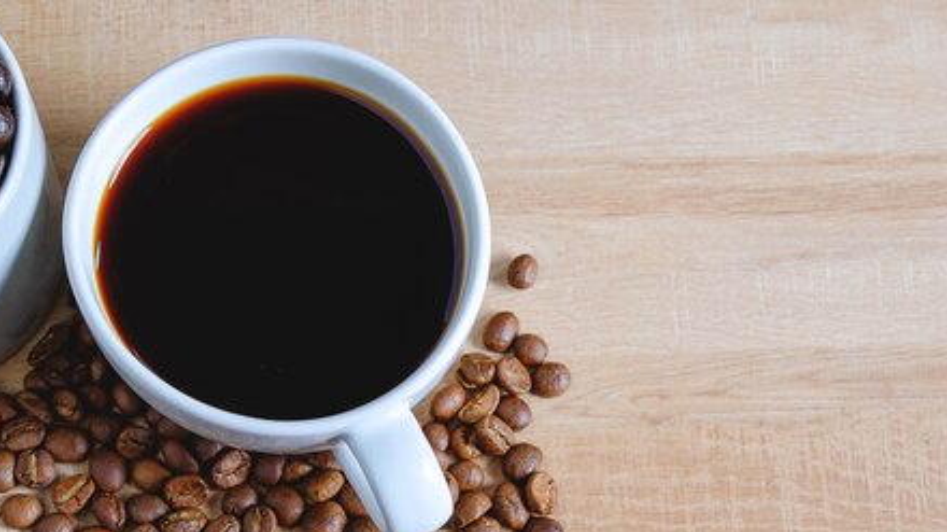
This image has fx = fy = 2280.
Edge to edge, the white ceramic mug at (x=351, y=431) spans 8 centimetres.
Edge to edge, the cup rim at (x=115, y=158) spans 9 centimetres.
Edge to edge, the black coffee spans 7 centimetres.
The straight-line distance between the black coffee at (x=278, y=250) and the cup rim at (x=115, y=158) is 4 centimetres.
